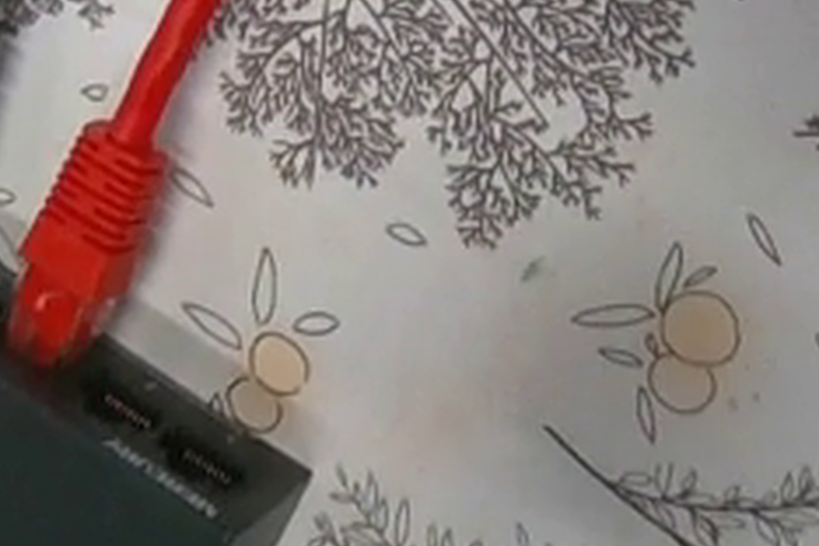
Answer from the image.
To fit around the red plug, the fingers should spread 14 millimetres.
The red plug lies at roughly 183 millimetres from the camera.
